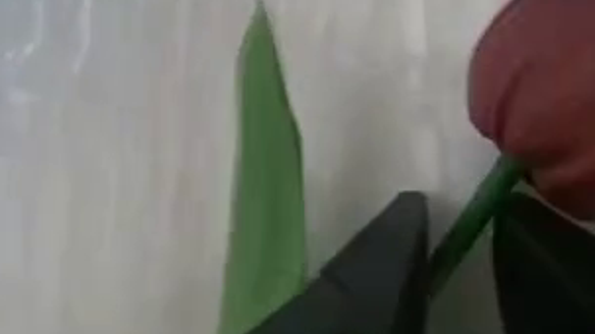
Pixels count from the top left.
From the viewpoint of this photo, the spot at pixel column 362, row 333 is 63 mm away.
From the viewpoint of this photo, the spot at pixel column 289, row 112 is 123 mm away.
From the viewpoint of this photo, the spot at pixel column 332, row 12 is 121 mm away.
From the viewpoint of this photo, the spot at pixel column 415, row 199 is 100 mm away.
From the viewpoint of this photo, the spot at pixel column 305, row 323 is 66 mm away.
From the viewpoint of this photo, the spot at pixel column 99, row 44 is 144 mm away.
